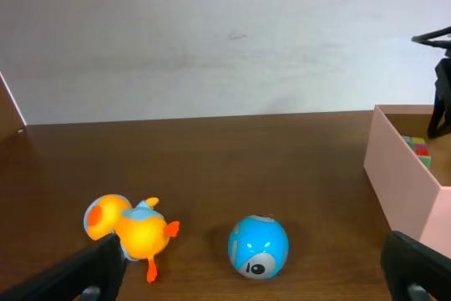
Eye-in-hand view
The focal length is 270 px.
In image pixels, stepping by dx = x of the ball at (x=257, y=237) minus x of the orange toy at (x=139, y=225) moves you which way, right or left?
Right.
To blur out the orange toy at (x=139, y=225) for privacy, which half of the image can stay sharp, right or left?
Right.
